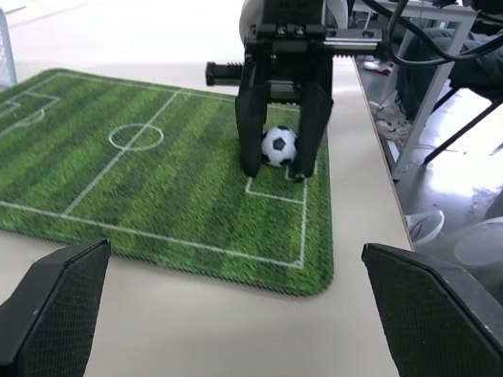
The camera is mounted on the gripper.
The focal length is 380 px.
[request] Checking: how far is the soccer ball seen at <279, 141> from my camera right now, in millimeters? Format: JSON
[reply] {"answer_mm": 208}
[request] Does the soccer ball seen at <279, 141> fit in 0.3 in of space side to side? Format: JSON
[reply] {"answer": false}
